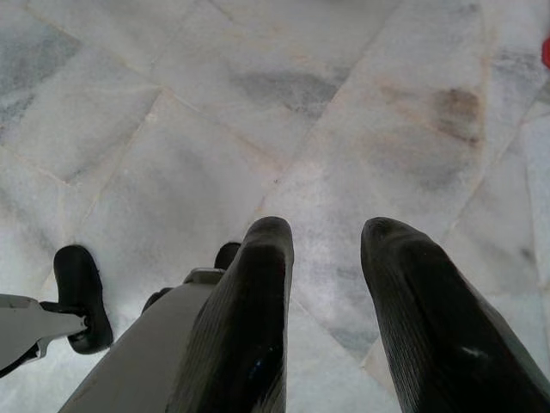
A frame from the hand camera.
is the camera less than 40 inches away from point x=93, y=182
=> Yes
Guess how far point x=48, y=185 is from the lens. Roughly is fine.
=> The camera is 26 inches from point x=48, y=185.
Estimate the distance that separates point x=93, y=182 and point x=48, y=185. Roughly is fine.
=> 3 inches or so.
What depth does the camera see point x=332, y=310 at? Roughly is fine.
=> 25 inches.
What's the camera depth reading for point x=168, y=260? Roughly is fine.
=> 25 inches or so.
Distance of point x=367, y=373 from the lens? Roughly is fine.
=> Somewhere near 25 inches.
